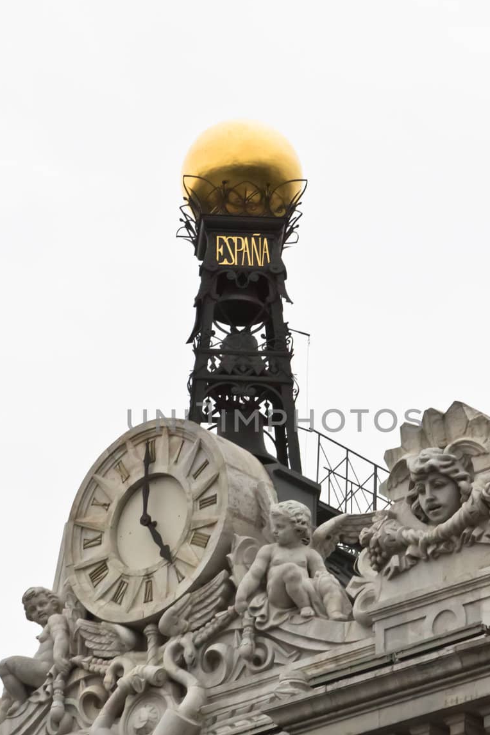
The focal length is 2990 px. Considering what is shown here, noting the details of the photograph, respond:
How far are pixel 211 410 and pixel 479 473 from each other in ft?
31.6

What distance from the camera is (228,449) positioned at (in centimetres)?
3549

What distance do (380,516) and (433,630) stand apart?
1.70m

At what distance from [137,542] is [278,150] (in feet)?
24.4

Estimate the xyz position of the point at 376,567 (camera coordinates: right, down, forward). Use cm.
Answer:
(145, 220, 3283)

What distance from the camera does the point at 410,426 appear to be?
33072 millimetres

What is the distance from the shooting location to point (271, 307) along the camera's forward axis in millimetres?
41205

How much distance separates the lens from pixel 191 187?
137ft

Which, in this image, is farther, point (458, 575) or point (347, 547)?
point (347, 547)

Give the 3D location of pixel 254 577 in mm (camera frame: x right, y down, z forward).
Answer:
(115, 2419, 34402)

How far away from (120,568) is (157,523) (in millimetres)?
725

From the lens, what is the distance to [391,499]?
3306 cm

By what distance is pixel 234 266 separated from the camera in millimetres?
41063

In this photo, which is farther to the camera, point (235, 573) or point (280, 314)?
point (280, 314)

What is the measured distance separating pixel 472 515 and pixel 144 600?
5.38 metres

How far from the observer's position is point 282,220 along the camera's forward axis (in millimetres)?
41412

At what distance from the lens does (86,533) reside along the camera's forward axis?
36.7m

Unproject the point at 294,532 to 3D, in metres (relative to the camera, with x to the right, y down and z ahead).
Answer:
(0.57, 1.90, 34.47)

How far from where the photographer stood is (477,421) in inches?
1276

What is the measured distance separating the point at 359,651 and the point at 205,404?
8844 millimetres

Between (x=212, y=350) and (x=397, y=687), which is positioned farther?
(x=212, y=350)
